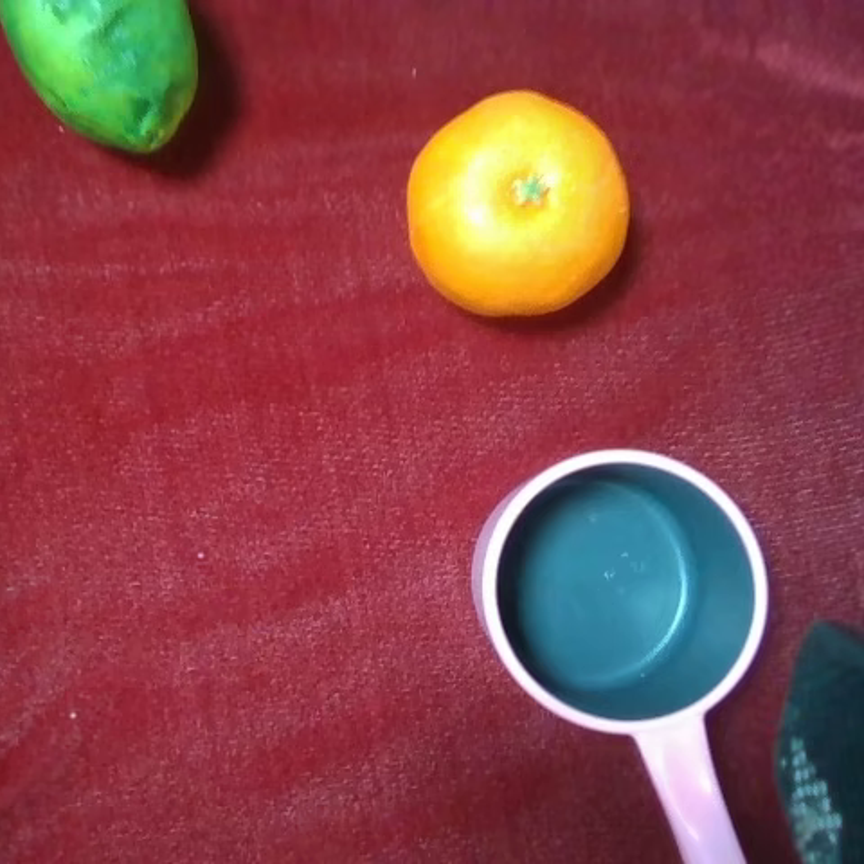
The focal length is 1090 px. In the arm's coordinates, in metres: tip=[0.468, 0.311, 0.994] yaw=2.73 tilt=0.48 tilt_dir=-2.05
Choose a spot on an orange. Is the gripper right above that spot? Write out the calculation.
Orange: at (517, 188)
Where the gripper would land: (289, 578)
Gap right in the picture ~ 0.073 m
Gap up in the picture ~ 0.127 m
Picture right, in the arm's axes = (cos(yaw), sin(yaw)) = (cos(2.73), sin(2.73)) = (-0.916, 0.400)
Picture up, in the arm's axes = (-sin(yaw), cos(yaw)) = (-0.400, -0.916)
Move = gap right * picture right + gap up * picture up = 0.073 * (-0.916, 0.400) + 0.127 * (-0.400, -0.916) = (-0.118, -0.087) m
Target = tip + move = (0.468, 0.311) + (-0.118, -0.087) = (0.350, 0.224) m
Distance to move = sqrt((-0.118)**2 + (-0.087)**2) = 0.147 m
Lined up (within 0.02 m)? 0.147 >= 0.02, so no
